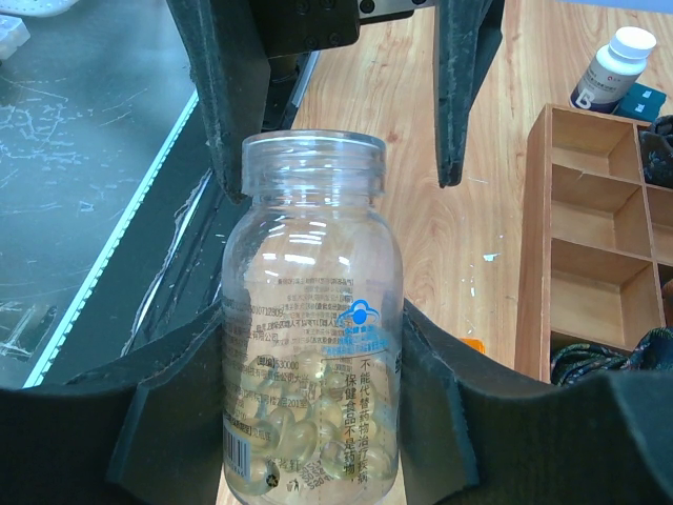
Is the gap between the camera and point column 321, row 189 smaller than 4 centimetres?
No
Find the depth of point column 97, row 27. (Unit: cm) No need to be exact.
Roughly 55 centimetres.
What's the distance to point column 55, row 134 from the camera position (cm)? No need to be exact.
The depth is 45 centimetres.
